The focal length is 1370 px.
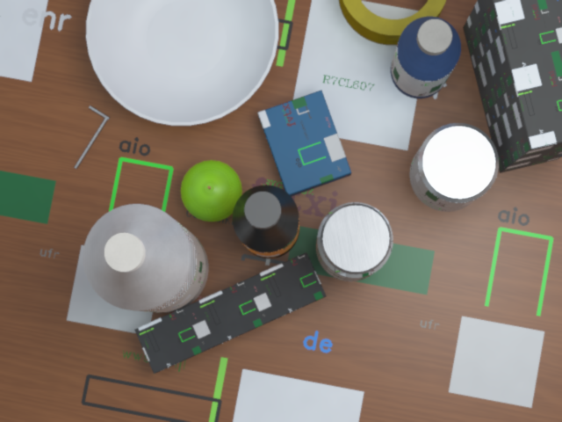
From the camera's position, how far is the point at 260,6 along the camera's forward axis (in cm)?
135.5

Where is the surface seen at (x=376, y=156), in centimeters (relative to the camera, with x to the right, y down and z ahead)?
(9.5, -5.5, 137.1)

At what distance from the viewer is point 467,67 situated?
137.6 centimetres

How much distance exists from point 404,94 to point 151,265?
0.399 m

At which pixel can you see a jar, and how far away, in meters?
[354, 242], 1.222 meters

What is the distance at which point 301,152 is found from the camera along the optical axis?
1.345 metres

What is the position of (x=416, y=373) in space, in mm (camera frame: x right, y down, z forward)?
(134, 160, 1352)

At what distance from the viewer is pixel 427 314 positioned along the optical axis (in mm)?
1357

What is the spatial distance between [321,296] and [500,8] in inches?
12.90

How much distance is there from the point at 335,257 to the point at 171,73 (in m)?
0.284

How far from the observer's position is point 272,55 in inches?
52.48

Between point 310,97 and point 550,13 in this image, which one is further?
point 310,97

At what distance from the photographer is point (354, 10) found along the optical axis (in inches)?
52.52

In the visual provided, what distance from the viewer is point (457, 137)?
1.260 meters

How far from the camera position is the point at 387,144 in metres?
1.371

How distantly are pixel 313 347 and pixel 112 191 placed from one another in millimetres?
253
